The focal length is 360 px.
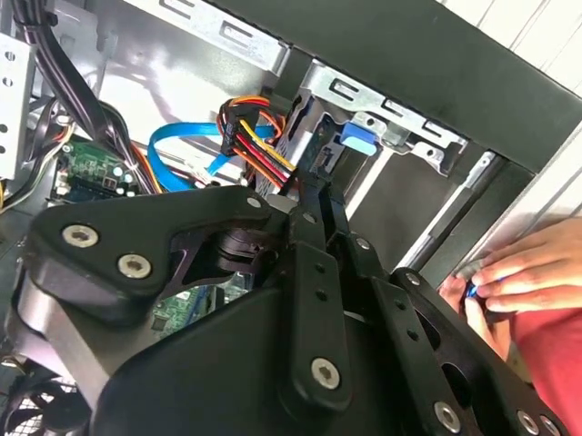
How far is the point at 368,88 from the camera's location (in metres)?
0.15

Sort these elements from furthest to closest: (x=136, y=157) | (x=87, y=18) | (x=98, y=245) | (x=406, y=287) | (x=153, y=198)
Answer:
(x=136, y=157)
(x=87, y=18)
(x=406, y=287)
(x=153, y=198)
(x=98, y=245)

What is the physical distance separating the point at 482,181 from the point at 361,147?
0.06 m

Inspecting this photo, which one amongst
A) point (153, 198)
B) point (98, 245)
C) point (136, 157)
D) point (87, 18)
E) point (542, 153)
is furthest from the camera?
point (136, 157)

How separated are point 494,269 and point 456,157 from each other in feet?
0.94

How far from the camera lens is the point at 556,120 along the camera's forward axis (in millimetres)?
157

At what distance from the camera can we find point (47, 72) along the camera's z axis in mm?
169

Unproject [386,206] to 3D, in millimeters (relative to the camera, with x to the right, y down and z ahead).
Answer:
(73, -7, 269)

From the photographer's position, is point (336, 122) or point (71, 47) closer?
point (336, 122)

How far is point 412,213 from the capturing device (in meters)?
0.23

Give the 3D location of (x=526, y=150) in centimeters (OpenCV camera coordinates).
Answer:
(10.8, -3.0, 16.3)

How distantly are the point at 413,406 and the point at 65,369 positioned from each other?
6.9 cm

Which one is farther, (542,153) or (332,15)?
(542,153)

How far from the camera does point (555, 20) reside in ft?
1.00

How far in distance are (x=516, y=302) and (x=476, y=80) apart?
33.0 cm

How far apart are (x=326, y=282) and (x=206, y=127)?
140 millimetres

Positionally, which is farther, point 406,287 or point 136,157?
point 136,157

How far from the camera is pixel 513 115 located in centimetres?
15.4

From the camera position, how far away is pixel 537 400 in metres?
0.09

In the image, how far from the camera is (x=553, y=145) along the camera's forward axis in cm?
16.3

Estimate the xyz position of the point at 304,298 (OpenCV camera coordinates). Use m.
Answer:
(0.003, 0.018, 0.077)

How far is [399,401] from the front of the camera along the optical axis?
70 mm

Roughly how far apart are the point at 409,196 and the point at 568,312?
1.390ft
